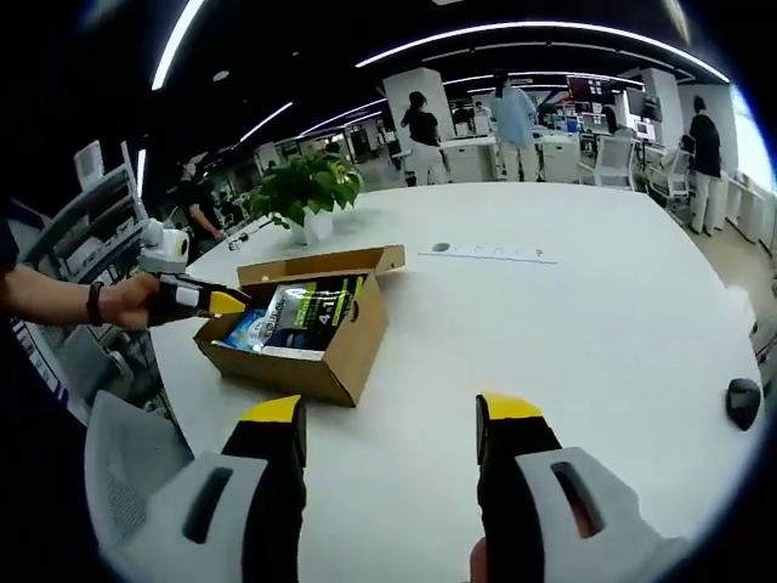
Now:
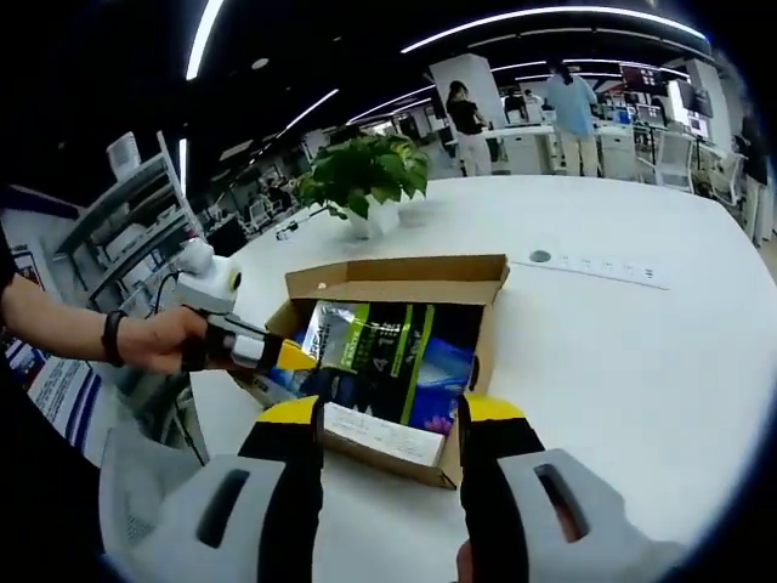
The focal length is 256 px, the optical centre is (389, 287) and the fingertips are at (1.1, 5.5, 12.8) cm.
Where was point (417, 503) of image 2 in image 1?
[328, 419]
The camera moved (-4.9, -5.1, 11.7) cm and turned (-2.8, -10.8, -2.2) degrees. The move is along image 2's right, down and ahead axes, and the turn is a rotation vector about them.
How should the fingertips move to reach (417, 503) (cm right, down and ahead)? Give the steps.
Match in image 1: (328, 419)
Lens distortion: too large to triangulate
Depth: about 16.7 cm
Right of the camera: about 2.5 cm
Down from the camera: about 19.4 cm
From the fingertips = (right, down, depth) - fingertips = (2.5, 19.4, 16.7) - (1.1, 5.5, 12.8) = (1.4, 13.9, 3.9) cm
Between the fingers? no
